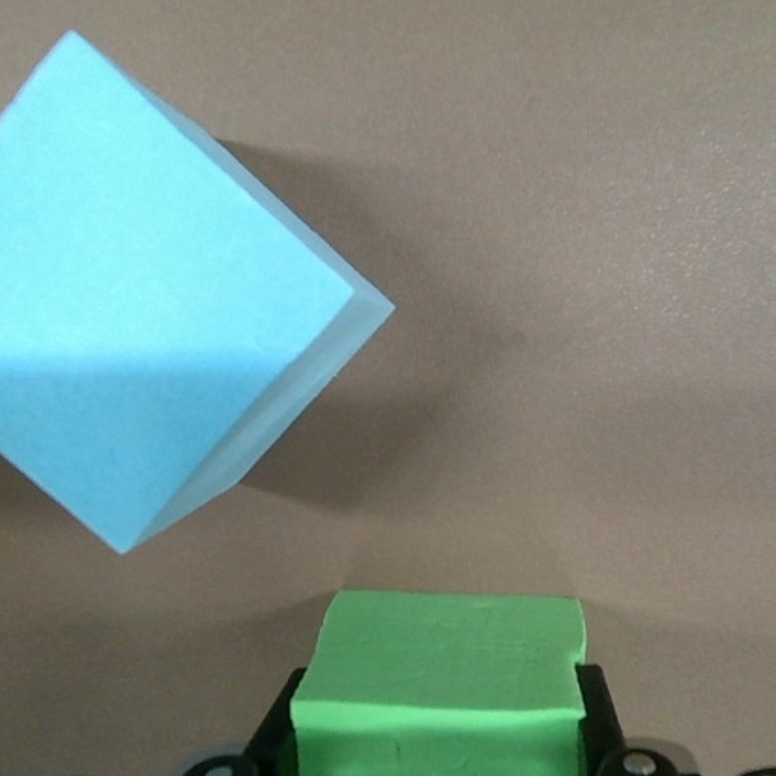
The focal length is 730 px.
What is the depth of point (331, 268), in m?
0.117
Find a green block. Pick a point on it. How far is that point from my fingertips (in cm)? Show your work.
Where the fingertips would meet: at (446, 700), depth ≈ 16.4 cm
Green block: at (438, 709), depth ≈ 13.0 cm
Ahead = object depth − fingertip depth = 13.0 − 16.4 = -3.4 cm
Right of the fingertips ≈ 0.1 cm
Down from the fingertips ≈ -1.1 cm
Total distance = √(ahead² + right² + down²) = √((-3.4)² + 0.1² + (-1.1)²) = 3.6 cm
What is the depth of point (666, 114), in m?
0.171
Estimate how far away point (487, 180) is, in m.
0.172
